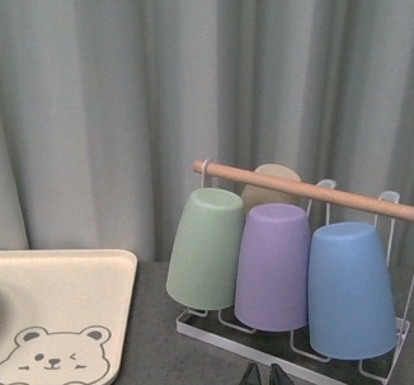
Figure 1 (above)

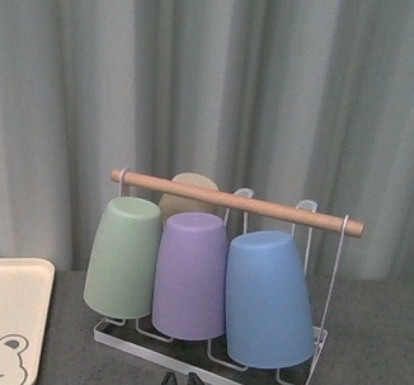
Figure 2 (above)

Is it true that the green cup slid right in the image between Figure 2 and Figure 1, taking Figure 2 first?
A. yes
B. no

A

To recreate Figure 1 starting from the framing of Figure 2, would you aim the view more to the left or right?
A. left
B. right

A

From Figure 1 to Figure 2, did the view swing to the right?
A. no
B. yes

B

